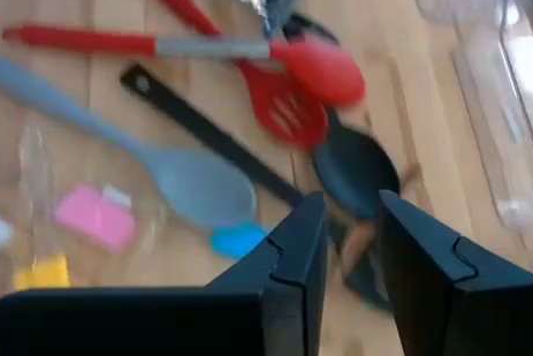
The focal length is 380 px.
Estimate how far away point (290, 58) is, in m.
0.348
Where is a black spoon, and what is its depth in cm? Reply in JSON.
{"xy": [352, 166], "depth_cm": 34.3}
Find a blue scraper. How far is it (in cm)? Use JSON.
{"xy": [237, 241], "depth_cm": 31.3}
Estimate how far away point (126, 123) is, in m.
0.327
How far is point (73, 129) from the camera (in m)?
0.315
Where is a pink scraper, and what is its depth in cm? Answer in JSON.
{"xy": [93, 216], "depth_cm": 29.6}
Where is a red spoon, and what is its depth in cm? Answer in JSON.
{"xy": [324, 68], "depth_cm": 35.8}
